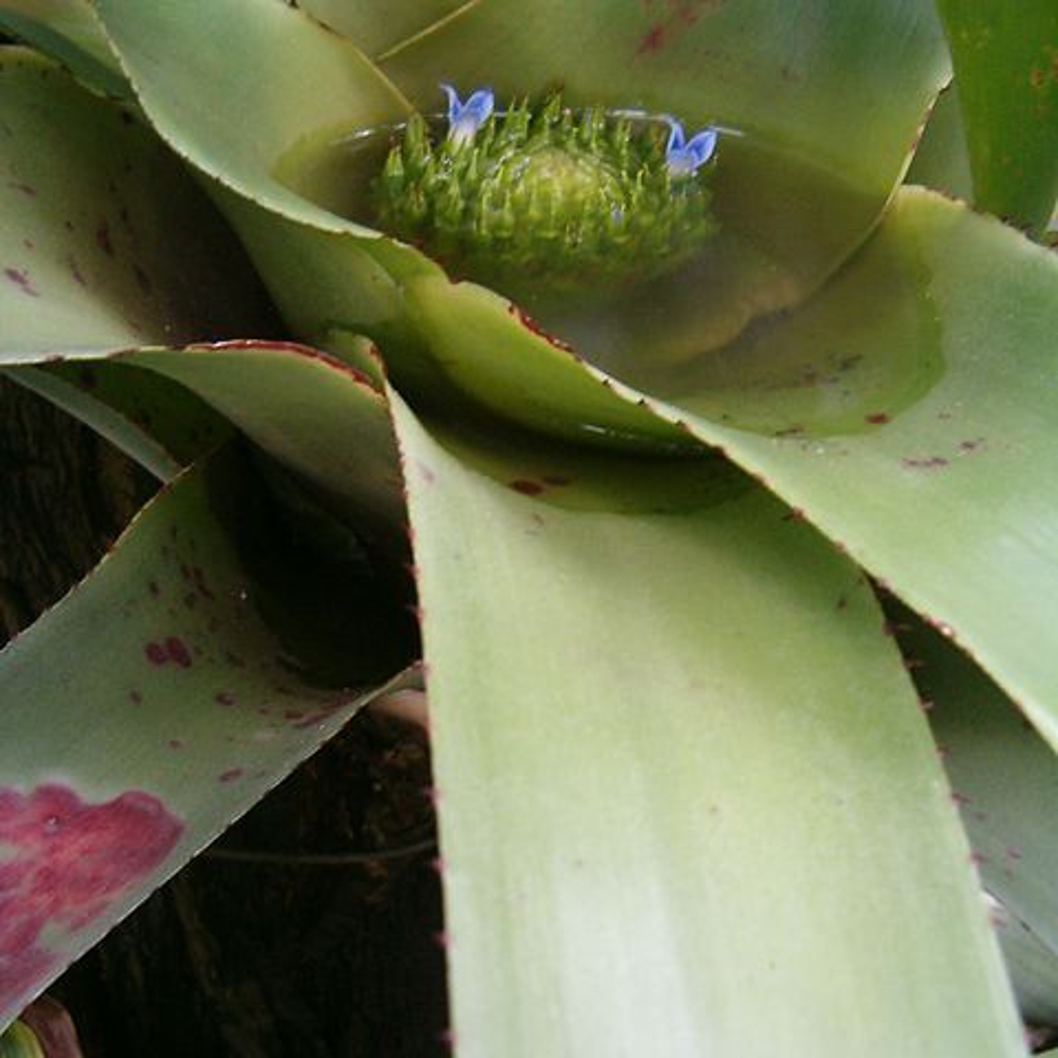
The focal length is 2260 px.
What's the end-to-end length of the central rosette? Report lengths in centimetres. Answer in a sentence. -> The length of the central rosette is about 5.5cm.
